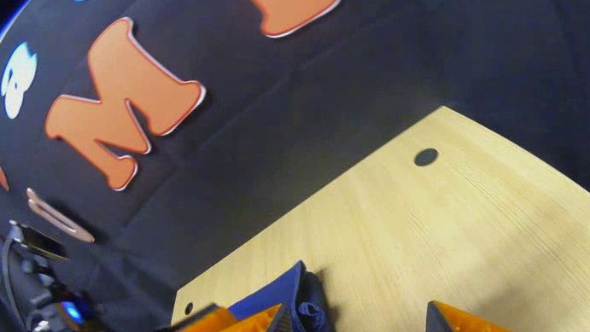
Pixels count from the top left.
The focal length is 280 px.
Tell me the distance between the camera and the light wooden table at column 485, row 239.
29.4 centimeters

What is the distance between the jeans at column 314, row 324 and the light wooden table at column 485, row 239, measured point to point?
27.5 centimeters

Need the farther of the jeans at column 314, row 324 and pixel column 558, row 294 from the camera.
the jeans at column 314, row 324

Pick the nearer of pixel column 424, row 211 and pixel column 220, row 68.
pixel column 424, row 211

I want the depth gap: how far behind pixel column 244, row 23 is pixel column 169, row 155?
11.9 centimeters

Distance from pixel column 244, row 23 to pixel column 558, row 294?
66.0 centimeters

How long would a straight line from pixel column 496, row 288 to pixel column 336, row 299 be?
25.1 centimeters

